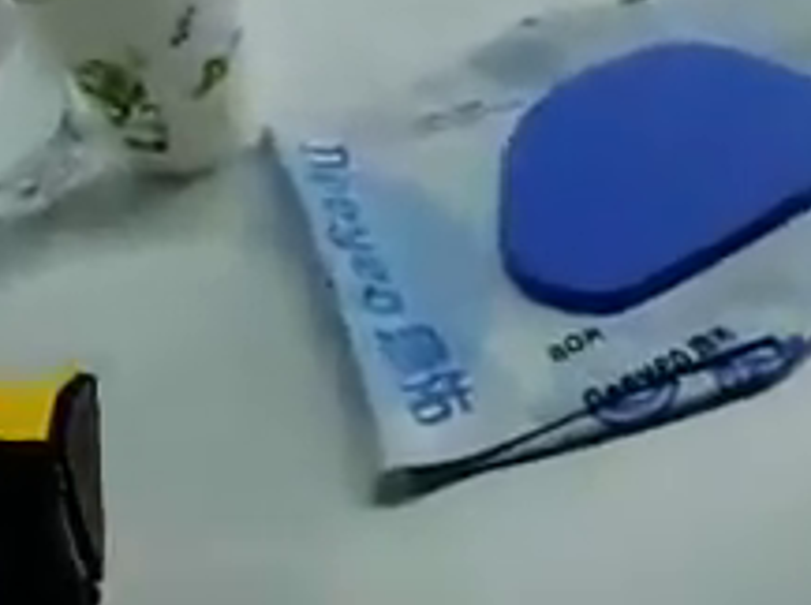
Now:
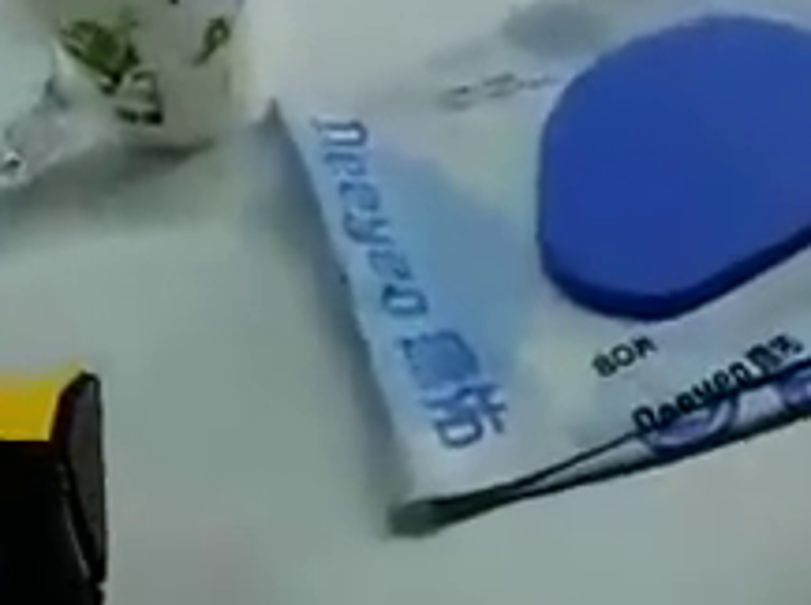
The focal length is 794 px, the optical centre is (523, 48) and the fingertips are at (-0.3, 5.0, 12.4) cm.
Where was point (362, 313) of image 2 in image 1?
[346, 311]
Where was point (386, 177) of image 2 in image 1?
[366, 194]
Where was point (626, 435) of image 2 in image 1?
[578, 411]
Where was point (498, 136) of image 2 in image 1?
[466, 156]
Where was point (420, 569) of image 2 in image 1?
[399, 535]
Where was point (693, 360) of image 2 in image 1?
[636, 346]
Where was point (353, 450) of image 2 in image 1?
[336, 434]
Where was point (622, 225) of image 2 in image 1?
[577, 232]
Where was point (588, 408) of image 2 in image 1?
[546, 391]
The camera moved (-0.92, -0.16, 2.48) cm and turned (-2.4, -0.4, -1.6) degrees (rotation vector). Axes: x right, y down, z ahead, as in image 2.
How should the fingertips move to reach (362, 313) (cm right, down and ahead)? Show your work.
In image 1: (346, 311)
Lens distortion: noticeable, but triangulation still works here
With the camera's turn undone = (346, 311) rotated by (2.4, 0.4, 1.6) degrees = (347, 269)
Disparity in y = 269 - 313 = -44 px
Pixels from centre = 269 - 48 = 221 px
Depth = (focal length × move down - pixels from centre × move ahead) / disparity = (794 × (-0.16) - 221 × 2.48) / (-44) = (-127.04 - 548.08) / (-44) = -675.12 / (-44) = 15.3 cm
Right of the camera ≈ -3.3 cm
Down from the camera ≈ 5.4 cm
Offset = (right, down, depth) - fingertips = (-3.3, 5.4, 15.3) - (-0.3, 5.0, 12.4) = (-3.0, 0.4, 2.9) cm
Between the fingers? no
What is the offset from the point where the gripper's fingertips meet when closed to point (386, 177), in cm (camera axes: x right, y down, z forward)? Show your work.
In image 1: (366, 194)
Lens distortion: too large to triangulate
Estimated depth ≈ 19.4 cm
Right of the camera = (x - centre x) × depth / focal length = (386 - 523) × 19.4 / 794 = -3.3 cm
Down from the camera = (y - centre y) × depth / focal length = (177 - 48) × 19.4 / 794 = 3.2 cm
Offset = (right, down, depth) - fingertips = (-3.3, 3.2, 19.4) - (-0.3, 5.0, 12.4) = (-3.0, -1.8, 7.0) cm
Between the fingers? no
